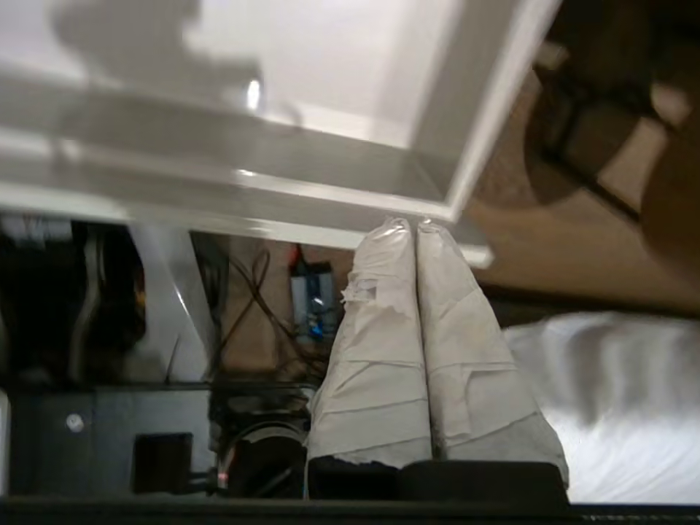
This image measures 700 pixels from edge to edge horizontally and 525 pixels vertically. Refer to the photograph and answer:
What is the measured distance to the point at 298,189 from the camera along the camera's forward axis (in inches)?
17.52

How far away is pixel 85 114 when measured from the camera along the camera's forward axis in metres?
0.45

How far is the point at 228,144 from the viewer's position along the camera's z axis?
47.2 centimetres

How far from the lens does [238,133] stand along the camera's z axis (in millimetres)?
500

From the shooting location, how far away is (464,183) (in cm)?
45.0

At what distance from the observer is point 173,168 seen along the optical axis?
41.0 centimetres

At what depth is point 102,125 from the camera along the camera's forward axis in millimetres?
437

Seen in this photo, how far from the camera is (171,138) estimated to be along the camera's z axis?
451 millimetres

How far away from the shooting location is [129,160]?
1.319 feet
